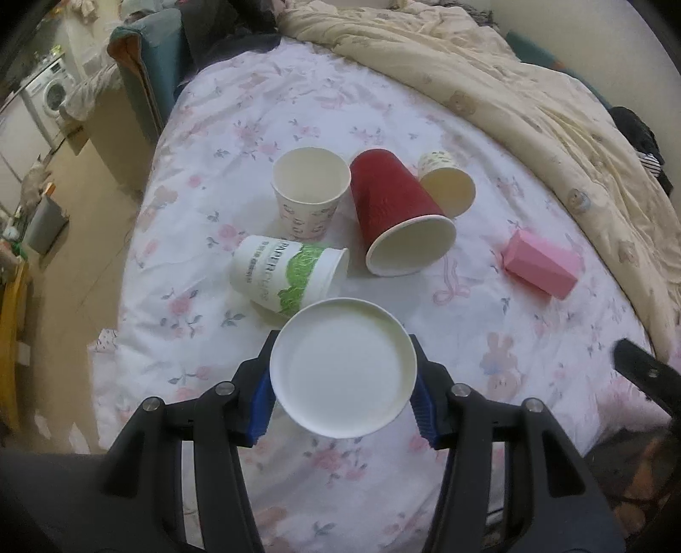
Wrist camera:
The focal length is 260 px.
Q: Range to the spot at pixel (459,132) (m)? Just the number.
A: 0.385
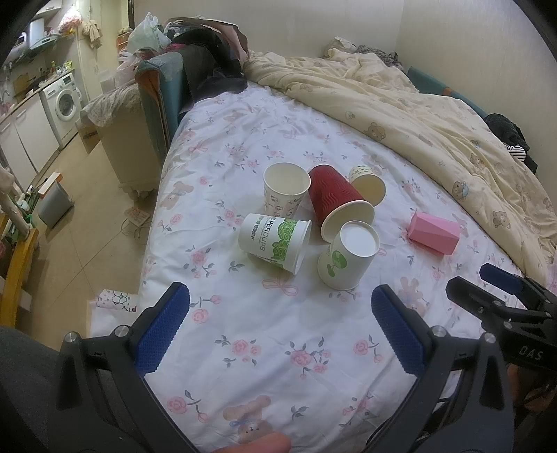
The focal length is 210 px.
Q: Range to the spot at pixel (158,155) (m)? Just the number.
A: 0.514
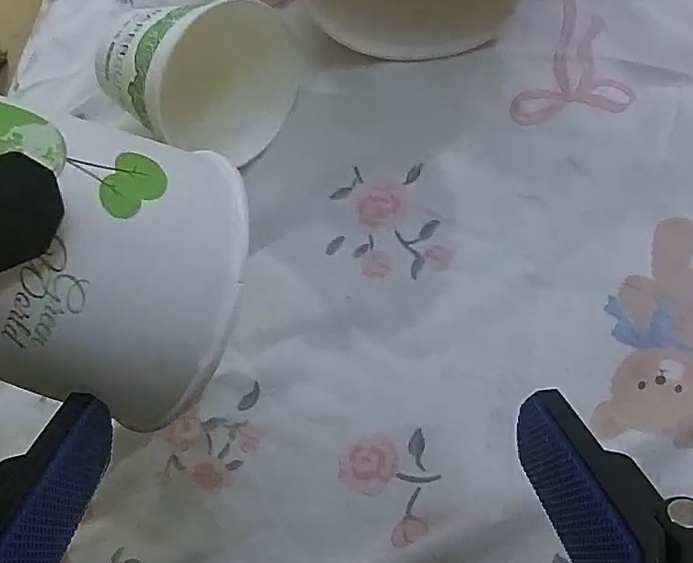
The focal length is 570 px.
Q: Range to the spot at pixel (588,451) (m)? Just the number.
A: 0.093
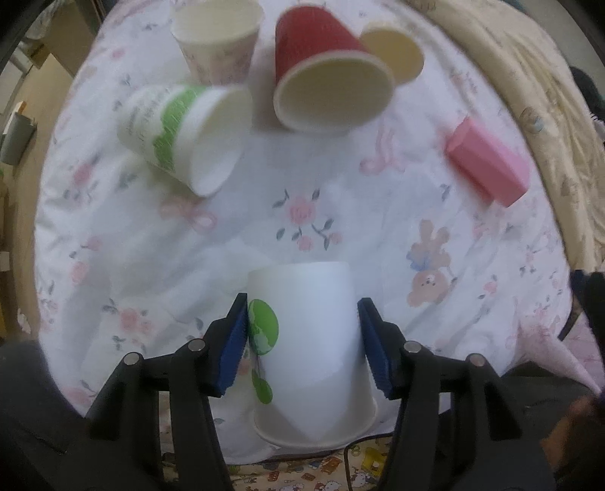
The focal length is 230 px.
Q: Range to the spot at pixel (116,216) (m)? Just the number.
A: 0.136
